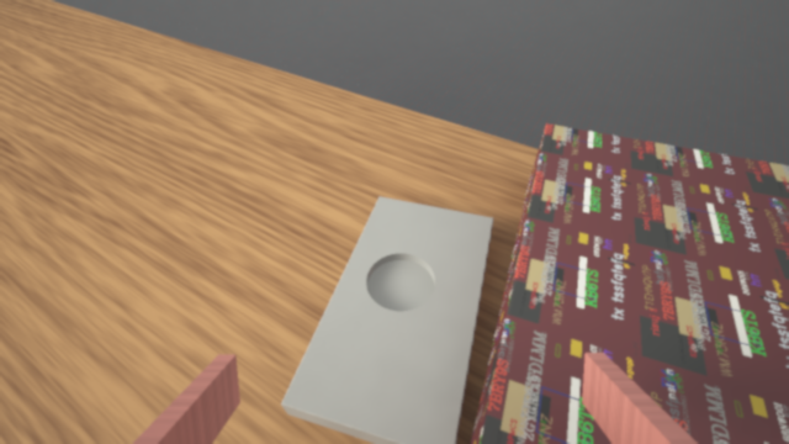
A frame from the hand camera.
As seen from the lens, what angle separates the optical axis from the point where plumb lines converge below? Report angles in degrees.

43 degrees

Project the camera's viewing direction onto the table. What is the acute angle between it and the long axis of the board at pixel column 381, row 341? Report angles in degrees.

18 degrees

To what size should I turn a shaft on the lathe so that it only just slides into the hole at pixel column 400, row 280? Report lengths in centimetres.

3 cm

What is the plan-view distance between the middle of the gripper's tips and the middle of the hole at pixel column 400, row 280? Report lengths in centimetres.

6 cm

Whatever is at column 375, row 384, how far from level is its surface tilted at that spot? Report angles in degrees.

0 degrees

